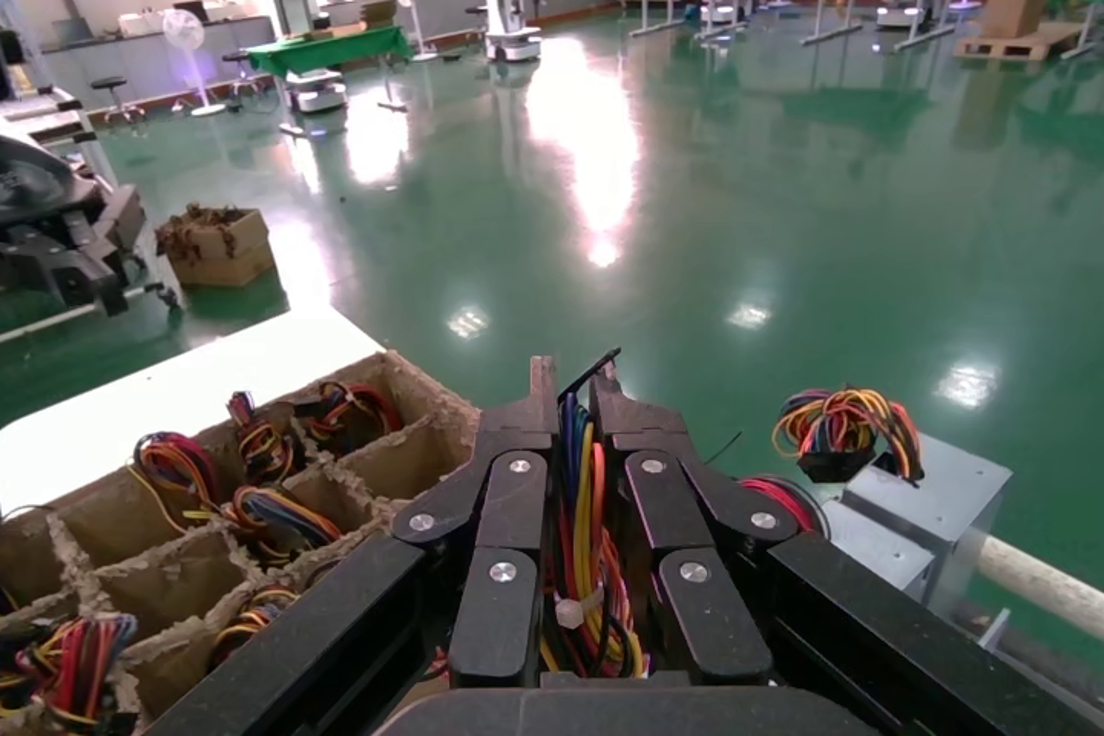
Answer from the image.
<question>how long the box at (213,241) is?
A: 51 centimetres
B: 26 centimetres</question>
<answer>A</answer>
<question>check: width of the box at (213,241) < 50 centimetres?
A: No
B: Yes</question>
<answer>B</answer>
